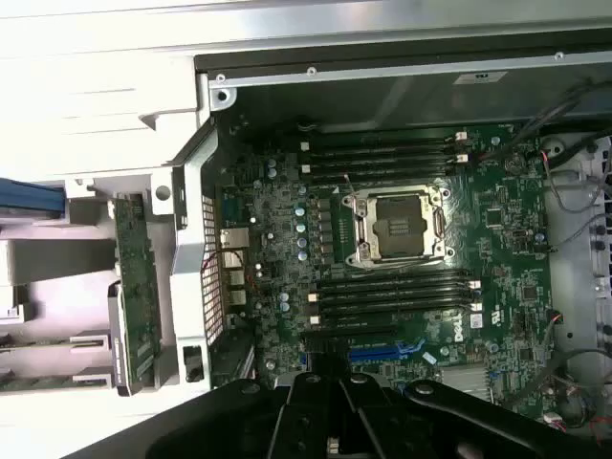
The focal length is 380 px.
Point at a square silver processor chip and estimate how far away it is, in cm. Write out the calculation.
Location: (398, 219)
Endpoints: (354, 229), (444, 223)
Size in the image = √((444 - 354)² + (229 - 223)²) = 90 px
Actual size ≈ 8.4 cm
Distance from the camera = focal length × actual size / size in the image = 380 × 8.4 / 90 = 35.5 cm
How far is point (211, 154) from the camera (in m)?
0.220
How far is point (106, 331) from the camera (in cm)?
35.3
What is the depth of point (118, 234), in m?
0.285
